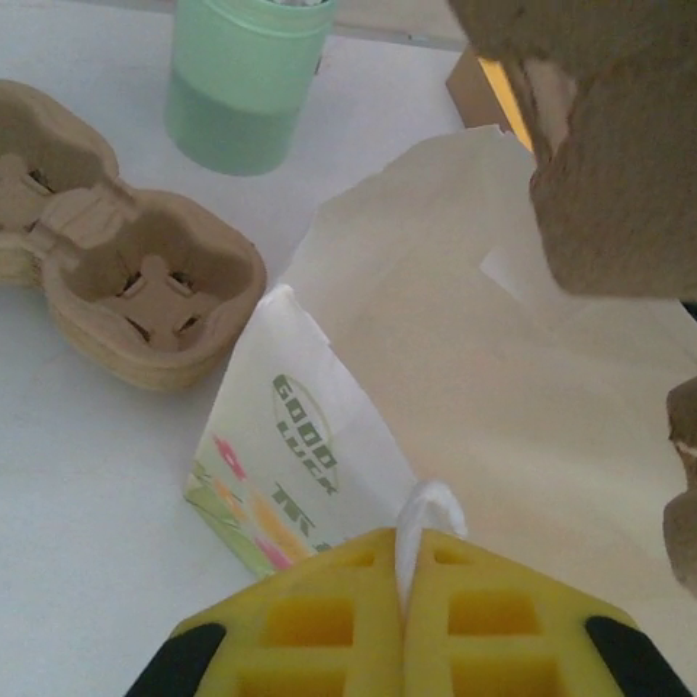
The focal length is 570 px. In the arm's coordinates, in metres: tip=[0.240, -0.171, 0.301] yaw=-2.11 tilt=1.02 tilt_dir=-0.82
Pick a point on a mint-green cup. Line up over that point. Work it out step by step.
Mint-green cup: at (244, 54)
Spot straight below the gripper: (197, 635)
Gap right in the picture: about -0.039 m, after correcting for the viewing angle (in raw pixels, the point is right of the landing spot)
Gap up in the picture: about 0.334 m
Picture right, in the arm's axes = (cos(yaw), sin(yaw)) = (cos(-2.11), sin(-2.11)) = (-0.513, -0.858)
Picture up, in the arm's axes = (-sin(yaw), cos(yaw)) = (0.858, -0.513)
Move = gap right * picture right + gap up * picture up = -0.039 * (-0.513, -0.858) + 0.334 * (0.858, -0.513) = (0.307, -0.138) m
Goal = tip + move = (0.240, -0.171) + (0.307, -0.138) = (0.547, -0.309) m
Length of the move = sqrt(0.307^2 + (-0.138)^2) = 0.337 m
Lined up already (within 0.02 m)? 0.337 >= 0.02, so no
